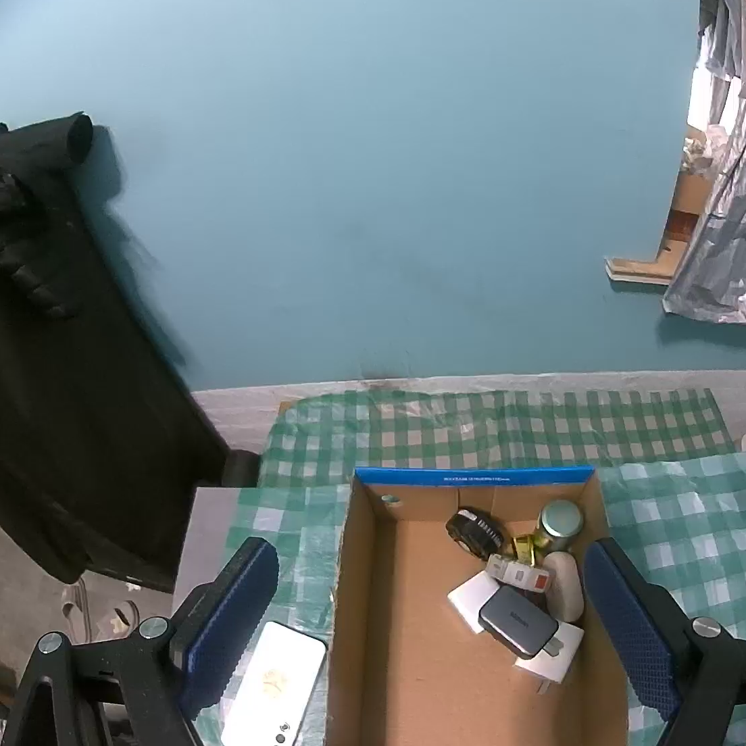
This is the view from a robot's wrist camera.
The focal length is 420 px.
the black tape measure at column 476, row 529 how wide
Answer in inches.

It's about 2.3 in across.

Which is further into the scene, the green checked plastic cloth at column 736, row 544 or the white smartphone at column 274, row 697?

The green checked plastic cloth is deeper.

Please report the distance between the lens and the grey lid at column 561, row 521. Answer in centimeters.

Depth: 37.7 cm.

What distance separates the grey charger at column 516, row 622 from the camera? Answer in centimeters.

Roughly 32.0 cm from the viewpoint.

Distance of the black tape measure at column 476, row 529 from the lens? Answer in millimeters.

Depth: 386 mm.

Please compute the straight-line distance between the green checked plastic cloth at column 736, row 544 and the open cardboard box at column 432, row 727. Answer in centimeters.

~41.2 cm

